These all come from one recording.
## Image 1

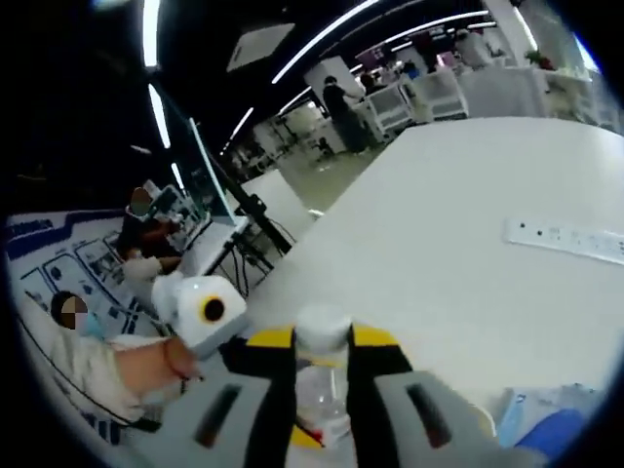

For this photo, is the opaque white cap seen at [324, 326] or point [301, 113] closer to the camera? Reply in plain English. Looking at the opaque white cap seen at [324, 326] and point [301, 113], what sits nearer the lens is the opaque white cap seen at [324, 326].
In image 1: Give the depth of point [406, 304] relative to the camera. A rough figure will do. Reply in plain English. Along the camera's viewing axis, point [406, 304] is 24 cm out.
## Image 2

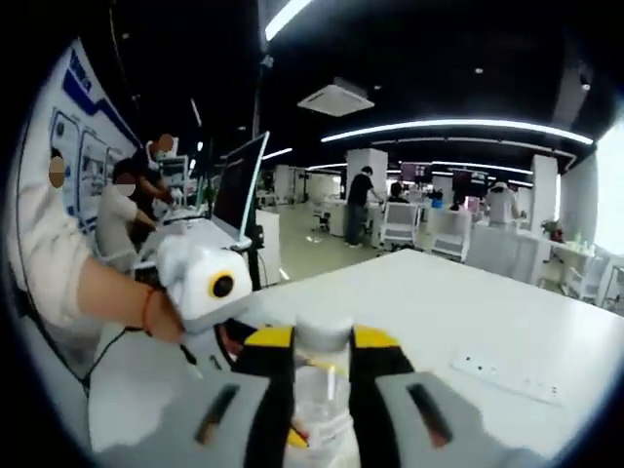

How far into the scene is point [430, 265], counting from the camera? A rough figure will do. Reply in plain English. Along the camera's viewing axis, point [430, 265] is 73 cm out.
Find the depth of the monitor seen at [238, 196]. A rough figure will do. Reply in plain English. In this image, the depth of the monitor seen at [238, 196] is roughly 45 cm.
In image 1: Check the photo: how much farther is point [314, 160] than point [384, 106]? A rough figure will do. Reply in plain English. The distance from the camera to point [314, 160] minus the distance to point [384, 106] comes out to 258 cm.
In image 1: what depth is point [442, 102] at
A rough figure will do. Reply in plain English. The z-distance from the camera to point [442, 102] is 154 cm.
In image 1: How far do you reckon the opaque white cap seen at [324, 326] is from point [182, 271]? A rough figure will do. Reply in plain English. As the crow flies, the opaque white cap seen at [324, 326] to point [182, 271] is 51 cm.
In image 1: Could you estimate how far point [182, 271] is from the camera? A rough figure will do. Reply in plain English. The distance from the camera to point [182, 271] comes out to 45 cm.
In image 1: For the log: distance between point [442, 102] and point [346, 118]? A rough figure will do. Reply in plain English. As the crow flies, point [442, 102] to point [346, 118] is 174 cm.
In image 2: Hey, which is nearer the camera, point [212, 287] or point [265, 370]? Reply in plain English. From the camera's viewpoint, the closer of point [212, 287] and point [265, 370] is point [265, 370].
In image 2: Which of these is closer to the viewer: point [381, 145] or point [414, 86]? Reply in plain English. Comparing point [381, 145] and point [414, 86], the smaller distance from the camera belongs to point [414, 86].
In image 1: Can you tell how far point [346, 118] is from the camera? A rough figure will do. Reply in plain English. Relative to the camera, point [346, 118] sits at a depth of 296 cm.
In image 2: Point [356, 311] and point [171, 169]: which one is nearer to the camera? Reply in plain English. Of the two, point [356, 311] and point [171, 169], the one nearest the camera is point [356, 311].
